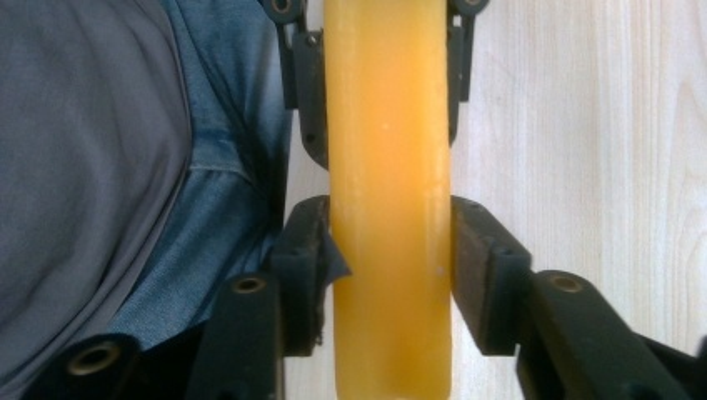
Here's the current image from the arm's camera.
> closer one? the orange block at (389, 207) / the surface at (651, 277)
The orange block at (389, 207) is nearer the lens.
